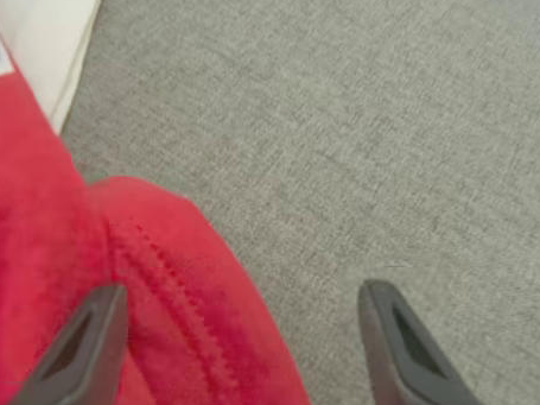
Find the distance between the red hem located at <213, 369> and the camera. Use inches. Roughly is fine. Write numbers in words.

Four inches

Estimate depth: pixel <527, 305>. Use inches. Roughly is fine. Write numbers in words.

Five inches

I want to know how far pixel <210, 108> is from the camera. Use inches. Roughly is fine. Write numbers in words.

Six inches

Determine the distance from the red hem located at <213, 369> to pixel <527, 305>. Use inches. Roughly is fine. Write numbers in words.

Three inches

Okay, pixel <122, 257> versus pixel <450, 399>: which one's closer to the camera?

Pixel <450, 399>

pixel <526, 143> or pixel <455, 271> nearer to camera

Pixel <455, 271>

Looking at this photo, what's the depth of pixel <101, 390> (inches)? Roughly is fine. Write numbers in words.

Three inches

